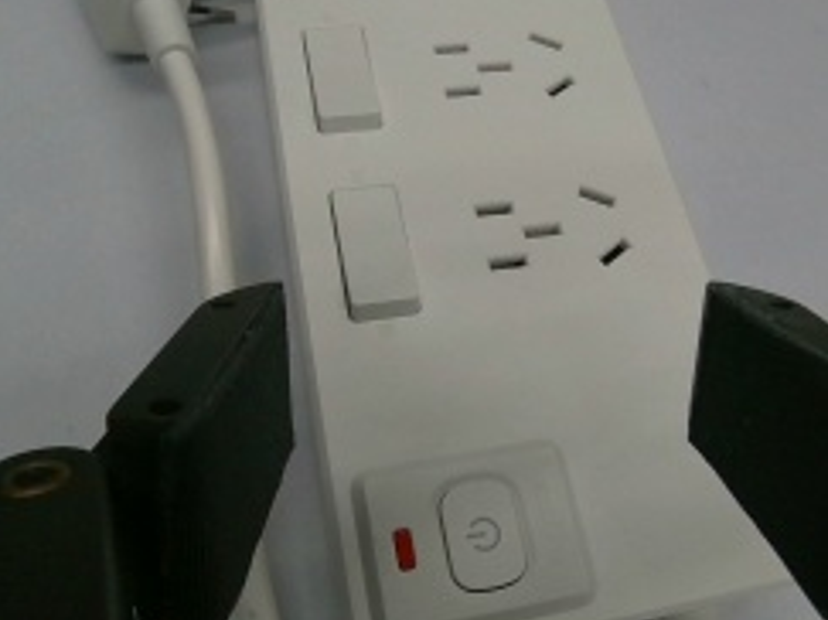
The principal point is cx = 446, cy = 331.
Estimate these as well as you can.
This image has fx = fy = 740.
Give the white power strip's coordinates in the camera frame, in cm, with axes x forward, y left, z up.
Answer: 14.7, -1.0, 0.9
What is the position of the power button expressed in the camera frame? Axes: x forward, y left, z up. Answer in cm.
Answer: 12.5, -0.7, -3.5
